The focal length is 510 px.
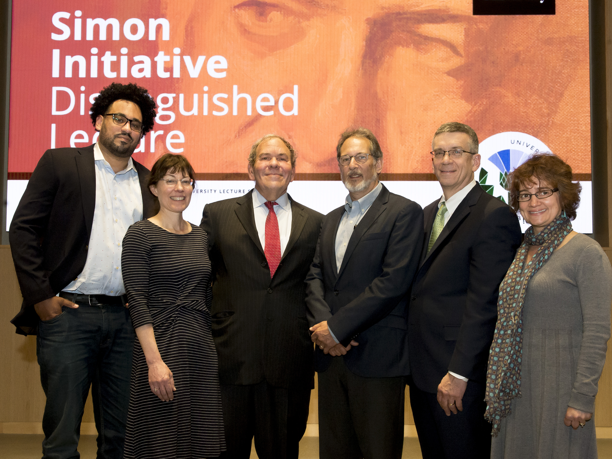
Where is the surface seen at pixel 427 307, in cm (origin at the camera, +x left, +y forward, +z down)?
(-52, 218, 33)

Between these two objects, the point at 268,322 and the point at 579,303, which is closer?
the point at 579,303

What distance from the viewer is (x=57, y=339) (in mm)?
2296

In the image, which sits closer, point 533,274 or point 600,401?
point 533,274

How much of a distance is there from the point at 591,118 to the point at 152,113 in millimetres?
3410

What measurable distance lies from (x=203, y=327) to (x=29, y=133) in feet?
9.27

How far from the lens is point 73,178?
2.43m

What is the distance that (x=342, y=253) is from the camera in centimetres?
242

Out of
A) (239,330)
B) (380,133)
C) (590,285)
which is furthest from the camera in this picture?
(380,133)

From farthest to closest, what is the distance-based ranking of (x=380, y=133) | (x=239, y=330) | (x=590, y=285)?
(x=380, y=133) > (x=239, y=330) > (x=590, y=285)

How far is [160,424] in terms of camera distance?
207 cm

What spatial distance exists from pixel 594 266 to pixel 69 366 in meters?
2.24

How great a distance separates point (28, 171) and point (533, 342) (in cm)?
384

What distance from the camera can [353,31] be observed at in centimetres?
402

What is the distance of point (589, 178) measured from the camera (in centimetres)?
403

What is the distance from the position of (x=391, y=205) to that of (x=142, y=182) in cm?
127

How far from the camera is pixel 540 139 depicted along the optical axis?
13.1ft

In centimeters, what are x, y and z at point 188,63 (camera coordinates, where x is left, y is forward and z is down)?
(94, 401, -132)

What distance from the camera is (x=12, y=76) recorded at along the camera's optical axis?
4082 millimetres

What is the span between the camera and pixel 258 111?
4028 mm

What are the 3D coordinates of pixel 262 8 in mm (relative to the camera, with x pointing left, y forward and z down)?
(347, 4051, -1772)

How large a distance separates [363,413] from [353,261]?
2.20ft

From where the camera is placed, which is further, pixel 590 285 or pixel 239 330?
pixel 239 330
